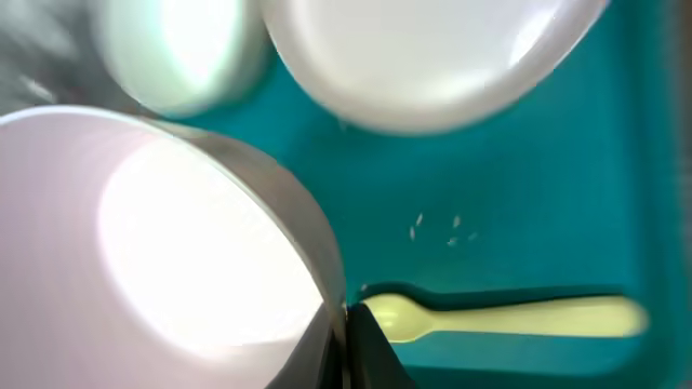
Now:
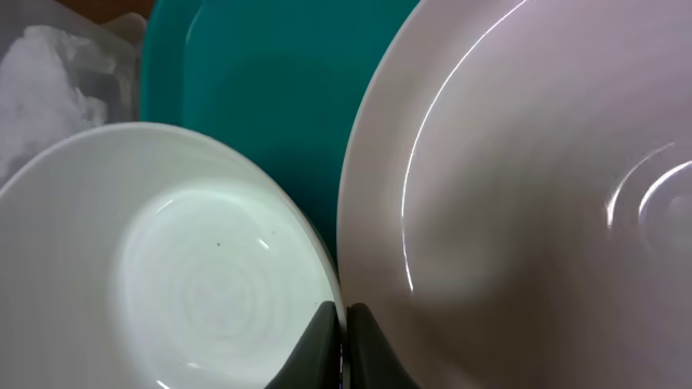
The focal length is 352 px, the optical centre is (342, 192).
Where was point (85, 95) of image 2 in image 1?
out of view
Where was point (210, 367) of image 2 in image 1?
[193, 87]
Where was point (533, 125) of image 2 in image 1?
out of view
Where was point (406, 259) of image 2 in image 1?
out of view
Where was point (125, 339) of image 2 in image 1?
[139, 74]
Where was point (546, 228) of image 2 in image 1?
out of view
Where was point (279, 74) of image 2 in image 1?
out of view
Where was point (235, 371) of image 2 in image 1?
[208, 86]
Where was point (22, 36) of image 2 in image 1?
out of view
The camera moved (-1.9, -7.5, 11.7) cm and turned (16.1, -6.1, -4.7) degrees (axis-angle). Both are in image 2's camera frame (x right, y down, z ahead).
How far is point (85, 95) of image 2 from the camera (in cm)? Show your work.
Same point in image 1: out of view, so can't triangulate
Estimated depth ~ 19.0 cm
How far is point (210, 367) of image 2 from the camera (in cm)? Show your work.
Same point in image 1: (193, 87)
Lens distortion: small
With the camera's turn undone = (193, 87) rotated by (-16.1, 6.1, 4.7) degrees = (245, 181)
Disparity in y = 181 - 367 = -186 px
Pixels from centre = 181 - 192 = -11 px
Depth = (focal length * move down - pixels from centre * move ahead) / disparity = (352 * (-7.5) - (-11) * 11.7) / (-186) = (-2640 - (-128.7)) / (-186) = -2511.3 / (-186) = 13.5 cm
